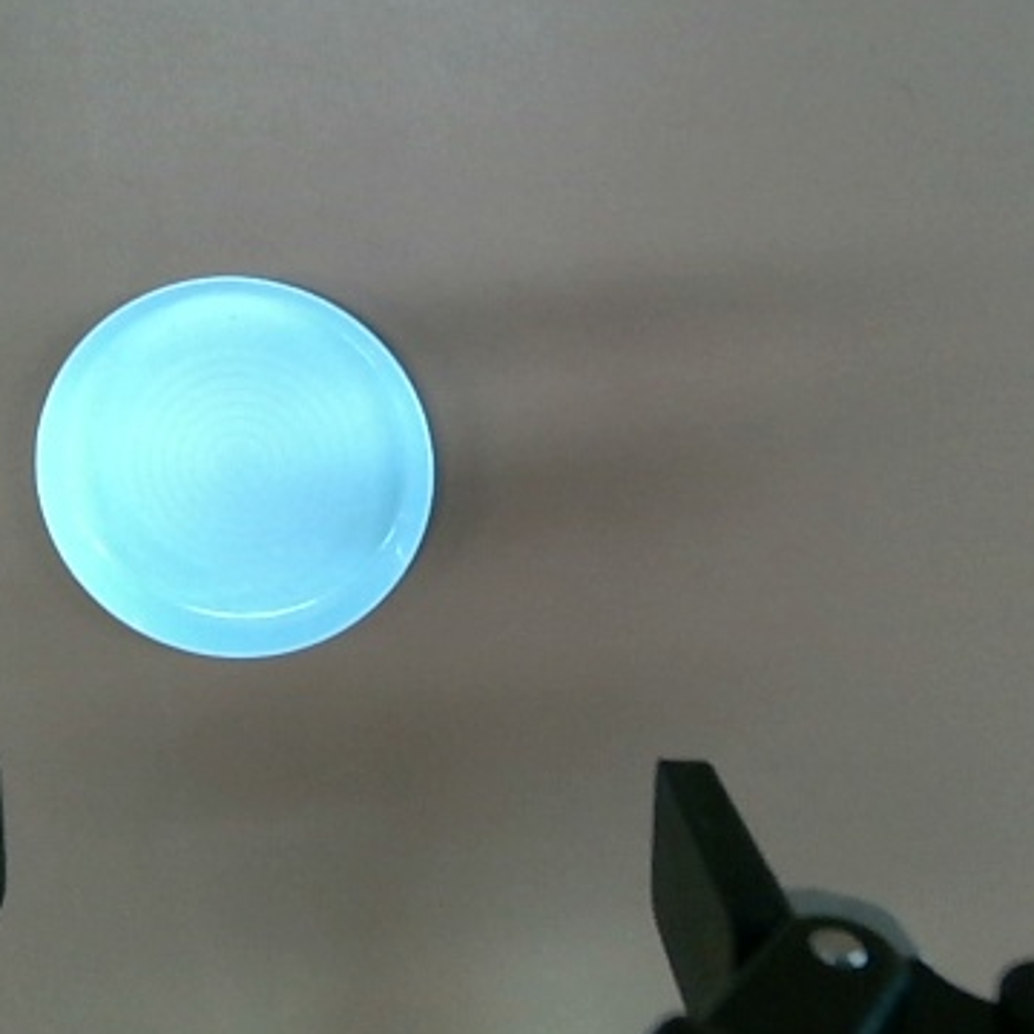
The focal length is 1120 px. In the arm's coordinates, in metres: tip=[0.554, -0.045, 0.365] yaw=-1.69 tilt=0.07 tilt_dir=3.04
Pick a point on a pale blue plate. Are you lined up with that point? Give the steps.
Pale blue plate: at (236, 472)
Spot straight below the gripper: (380, 366)
Error right in the picture ≈ -0.070 m
Error up in the picture ≈ -0.053 m
Picture right, in the arm's axes = (cos(yaw), sin(yaw)) = (cos(-1.69), sin(-1.69)) = (-0.119, -0.993)
Picture up, in the arm's axes = (-sin(yaw), cos(yaw)) = (0.993, -0.119)
Move = error right × picture right + error up × picture up = -0.070 × (-0.119, -0.993) + (-0.053) × (0.993, -0.119) = (-0.044, 0.076) m
Target = tip + move = (0.554, -0.045) + (-0.044, 0.076) = (0.510, 0.031) m
Length of the move = √((-0.044)² + 0.076²) = 0.088 m
Lined up (within 0.02 m)? 0.088 ≥ 0.02, so no
